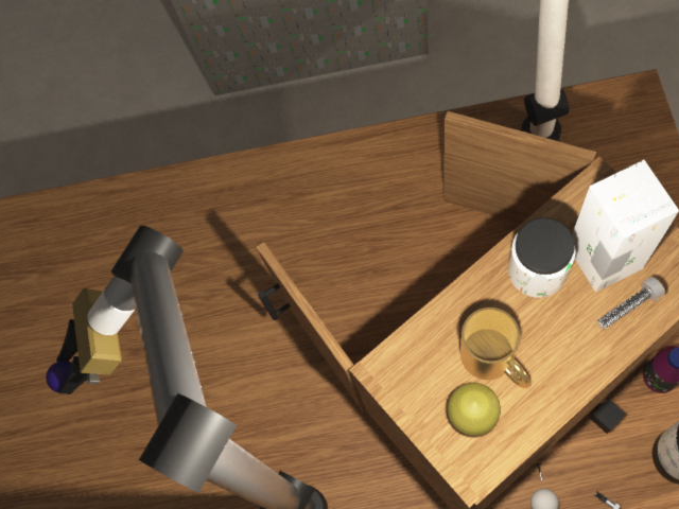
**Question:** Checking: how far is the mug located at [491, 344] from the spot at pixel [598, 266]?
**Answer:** approx. 17 cm

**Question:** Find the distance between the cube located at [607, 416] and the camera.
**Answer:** approx. 139 cm

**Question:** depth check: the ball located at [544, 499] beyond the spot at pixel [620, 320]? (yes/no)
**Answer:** yes

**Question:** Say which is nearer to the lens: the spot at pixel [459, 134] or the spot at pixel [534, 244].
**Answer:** the spot at pixel [534, 244]

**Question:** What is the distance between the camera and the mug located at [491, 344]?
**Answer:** approx. 117 cm

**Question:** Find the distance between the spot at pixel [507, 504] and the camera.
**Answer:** approx. 139 cm

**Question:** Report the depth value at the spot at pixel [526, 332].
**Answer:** approx. 118 cm

